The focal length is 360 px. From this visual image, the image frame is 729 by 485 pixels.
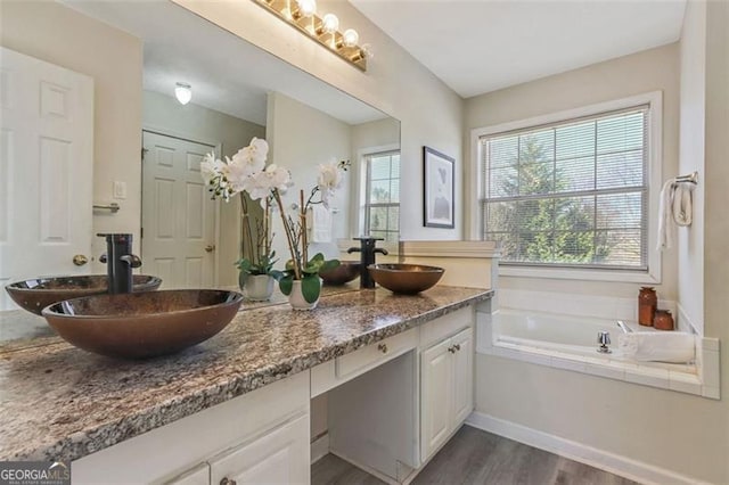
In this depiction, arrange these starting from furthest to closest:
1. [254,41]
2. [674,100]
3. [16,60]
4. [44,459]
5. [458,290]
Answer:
1. [674,100]
2. [458,290]
3. [254,41]
4. [16,60]
5. [44,459]

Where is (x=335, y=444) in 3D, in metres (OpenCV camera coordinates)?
(-0.15, 1.07, 1.91)

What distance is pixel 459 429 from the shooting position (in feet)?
7.13

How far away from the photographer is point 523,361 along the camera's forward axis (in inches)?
81.7

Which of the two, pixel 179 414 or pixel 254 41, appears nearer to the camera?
pixel 179 414

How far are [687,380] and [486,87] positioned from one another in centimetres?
267

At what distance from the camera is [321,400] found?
195cm

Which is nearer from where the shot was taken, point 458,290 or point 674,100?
point 458,290

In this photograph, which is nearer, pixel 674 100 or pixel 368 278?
pixel 368 278

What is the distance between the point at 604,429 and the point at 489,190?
7.28ft

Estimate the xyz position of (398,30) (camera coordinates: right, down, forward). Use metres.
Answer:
(0.23, -1.43, 2.42)

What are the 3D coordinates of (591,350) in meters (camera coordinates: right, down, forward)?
(1.40, 0.66, 2.21)

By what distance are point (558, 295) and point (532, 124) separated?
151 cm

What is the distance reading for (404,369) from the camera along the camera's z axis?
5.18ft

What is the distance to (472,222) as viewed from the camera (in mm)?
3539

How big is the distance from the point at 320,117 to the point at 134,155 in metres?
1.01

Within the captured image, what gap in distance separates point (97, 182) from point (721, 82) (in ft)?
8.43

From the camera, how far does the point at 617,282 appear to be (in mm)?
2797

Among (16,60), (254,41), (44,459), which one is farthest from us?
(254,41)

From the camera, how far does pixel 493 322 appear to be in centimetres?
221

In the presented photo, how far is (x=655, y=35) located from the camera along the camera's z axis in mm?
2498

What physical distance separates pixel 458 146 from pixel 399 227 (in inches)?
55.0

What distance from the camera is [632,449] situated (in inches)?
69.4
